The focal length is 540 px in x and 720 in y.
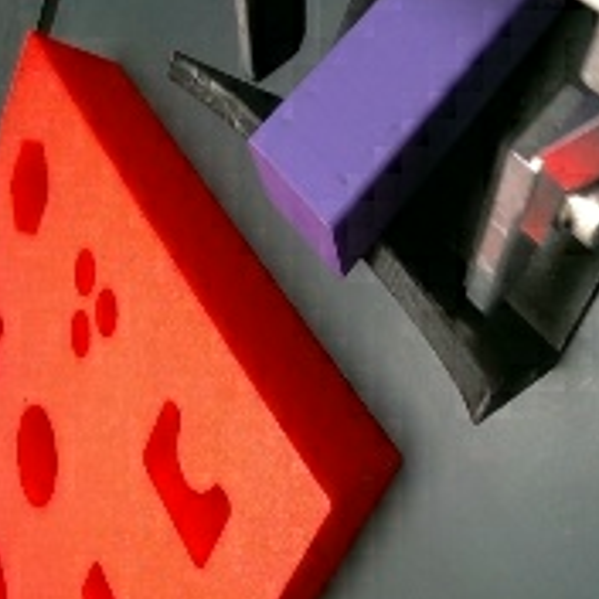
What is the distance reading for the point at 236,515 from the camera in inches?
7.26

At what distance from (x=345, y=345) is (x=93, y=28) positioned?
0.721 ft

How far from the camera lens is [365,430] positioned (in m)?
0.20

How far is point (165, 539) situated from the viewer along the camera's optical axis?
8.13 inches

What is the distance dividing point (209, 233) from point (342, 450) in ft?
0.31

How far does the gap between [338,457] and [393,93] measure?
9.1 cm

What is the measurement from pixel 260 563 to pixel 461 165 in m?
0.12

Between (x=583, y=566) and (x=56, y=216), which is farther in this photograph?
(x=56, y=216)

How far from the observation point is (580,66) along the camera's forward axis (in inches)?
6.08

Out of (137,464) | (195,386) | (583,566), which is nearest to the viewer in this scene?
(583,566)

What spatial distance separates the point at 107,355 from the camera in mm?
227

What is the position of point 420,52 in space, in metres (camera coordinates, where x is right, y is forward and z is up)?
(0.031, 0.134, 0.048)

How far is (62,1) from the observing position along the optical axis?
33.8cm

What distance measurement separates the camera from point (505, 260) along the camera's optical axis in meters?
0.12

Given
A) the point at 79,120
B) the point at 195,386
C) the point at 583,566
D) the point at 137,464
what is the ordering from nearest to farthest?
the point at 583,566 < the point at 195,386 < the point at 137,464 < the point at 79,120

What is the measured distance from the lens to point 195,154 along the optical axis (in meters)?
0.27

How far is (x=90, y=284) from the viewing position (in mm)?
243

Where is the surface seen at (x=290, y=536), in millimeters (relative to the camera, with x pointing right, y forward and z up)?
(-2, 171, -55)

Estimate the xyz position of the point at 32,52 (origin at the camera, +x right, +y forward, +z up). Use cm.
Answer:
(-13.0, 26.2, 9.0)

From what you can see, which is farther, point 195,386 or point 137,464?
point 137,464

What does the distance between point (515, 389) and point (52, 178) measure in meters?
0.22

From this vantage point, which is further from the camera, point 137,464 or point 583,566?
point 137,464

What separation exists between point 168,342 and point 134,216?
4.2 centimetres
